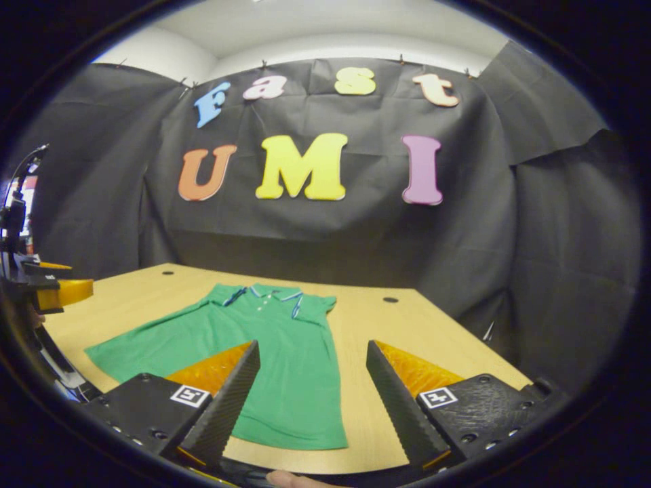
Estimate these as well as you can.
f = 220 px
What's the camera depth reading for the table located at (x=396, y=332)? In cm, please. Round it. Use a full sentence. The camera sees the table located at (x=396, y=332) at a depth of 45 cm.
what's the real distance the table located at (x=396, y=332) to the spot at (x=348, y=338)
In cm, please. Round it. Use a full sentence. Going straight from the table located at (x=396, y=332) to the spot at (x=348, y=338) covers 12 cm.
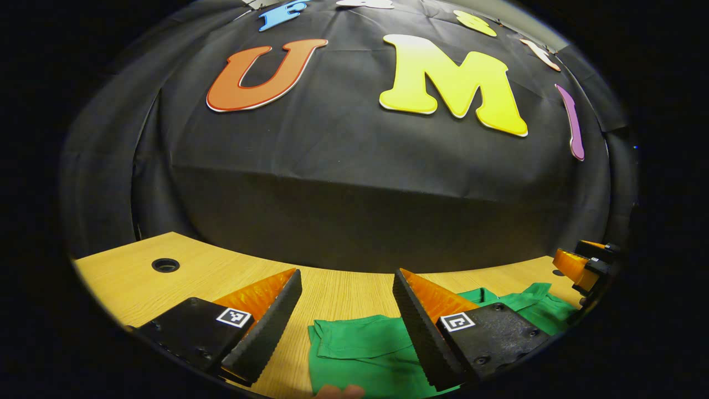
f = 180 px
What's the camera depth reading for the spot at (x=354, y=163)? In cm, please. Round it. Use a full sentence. The camera sees the spot at (x=354, y=163) at a depth of 29 cm.
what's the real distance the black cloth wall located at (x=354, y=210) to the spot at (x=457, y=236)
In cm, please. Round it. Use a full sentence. Going straight from the black cloth wall located at (x=354, y=210) to the spot at (x=457, y=236) covers 22 cm.
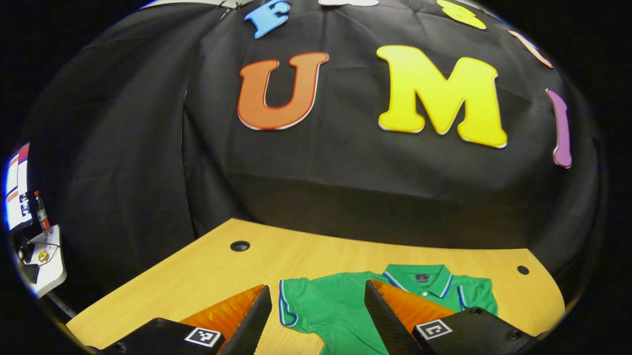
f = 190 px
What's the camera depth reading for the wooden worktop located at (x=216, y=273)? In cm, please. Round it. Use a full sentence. The camera sees the wooden worktop located at (x=216, y=273) at a depth of 30 cm.
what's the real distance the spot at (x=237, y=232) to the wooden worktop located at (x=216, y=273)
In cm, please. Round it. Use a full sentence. Going straight from the spot at (x=237, y=232) to the wooden worktop located at (x=216, y=273) covers 18 cm.
